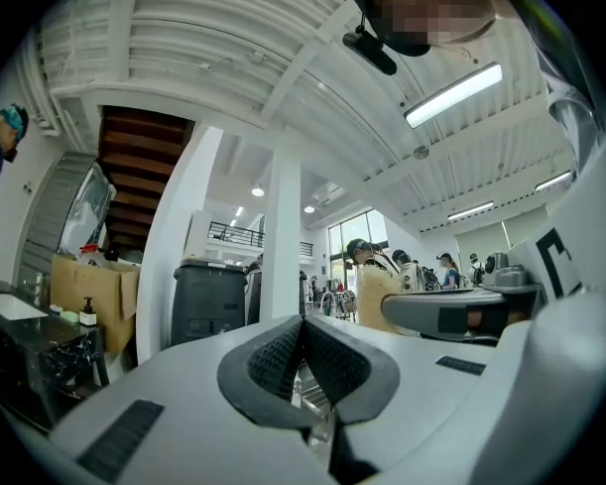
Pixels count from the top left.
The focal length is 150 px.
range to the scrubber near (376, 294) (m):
0.14
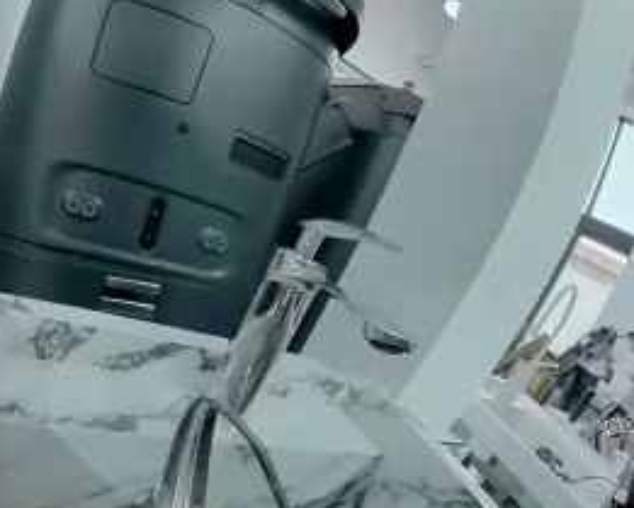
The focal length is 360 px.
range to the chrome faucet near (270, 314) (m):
0.28
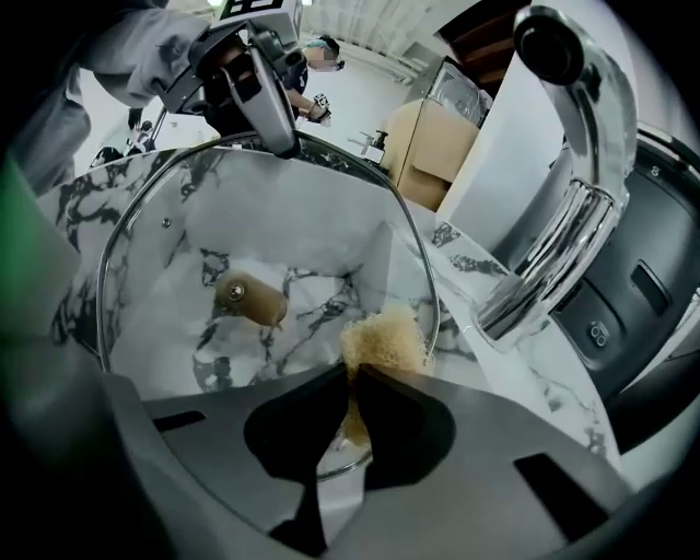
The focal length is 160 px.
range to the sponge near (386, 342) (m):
0.12
